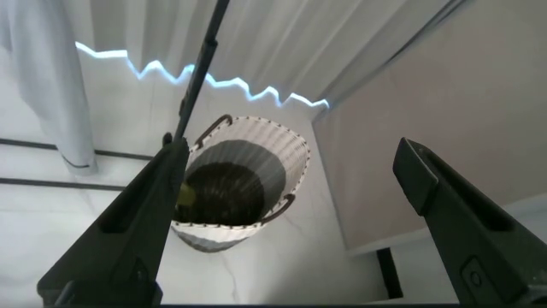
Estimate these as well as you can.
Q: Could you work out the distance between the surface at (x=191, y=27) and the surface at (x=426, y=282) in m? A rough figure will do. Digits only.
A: 1.5
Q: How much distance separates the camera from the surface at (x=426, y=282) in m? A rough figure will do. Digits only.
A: 1.2
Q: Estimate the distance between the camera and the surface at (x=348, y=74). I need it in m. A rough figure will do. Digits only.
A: 1.6
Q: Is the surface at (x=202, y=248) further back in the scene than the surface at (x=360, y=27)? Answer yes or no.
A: no
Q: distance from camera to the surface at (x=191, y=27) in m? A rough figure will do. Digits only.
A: 1.2
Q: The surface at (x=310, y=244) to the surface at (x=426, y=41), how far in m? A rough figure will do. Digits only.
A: 1.1
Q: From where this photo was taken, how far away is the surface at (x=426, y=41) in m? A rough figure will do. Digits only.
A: 1.2
